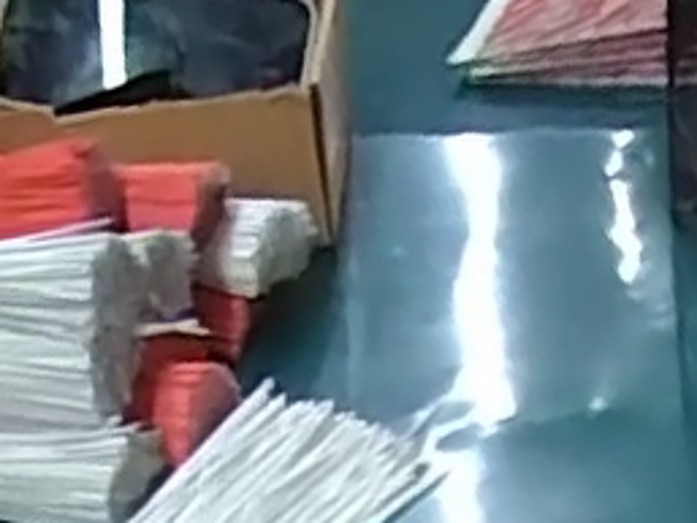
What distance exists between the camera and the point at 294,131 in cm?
74.1

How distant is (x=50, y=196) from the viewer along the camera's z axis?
61.3 cm

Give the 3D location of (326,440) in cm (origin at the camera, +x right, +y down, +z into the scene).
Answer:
(-0.8, 6.5, 57.5)

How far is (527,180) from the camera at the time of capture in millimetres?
841

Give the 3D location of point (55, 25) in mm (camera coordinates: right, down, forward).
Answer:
(-149, -120, 797)

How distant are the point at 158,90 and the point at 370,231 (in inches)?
5.30

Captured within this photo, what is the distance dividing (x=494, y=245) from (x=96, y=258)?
0.920ft

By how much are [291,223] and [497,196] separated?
17.6 cm

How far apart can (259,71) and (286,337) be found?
225mm

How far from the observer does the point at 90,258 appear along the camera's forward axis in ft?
1.78

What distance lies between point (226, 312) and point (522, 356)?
0.13 meters

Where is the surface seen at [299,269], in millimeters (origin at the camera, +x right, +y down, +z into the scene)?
(-22, 4, 693)

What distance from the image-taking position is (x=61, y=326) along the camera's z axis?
537mm

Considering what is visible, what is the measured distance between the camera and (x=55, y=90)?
804 mm

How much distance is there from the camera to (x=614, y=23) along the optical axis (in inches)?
37.00

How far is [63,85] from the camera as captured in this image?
0.81 m

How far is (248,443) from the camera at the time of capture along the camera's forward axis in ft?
1.88

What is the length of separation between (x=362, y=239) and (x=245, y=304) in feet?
0.34
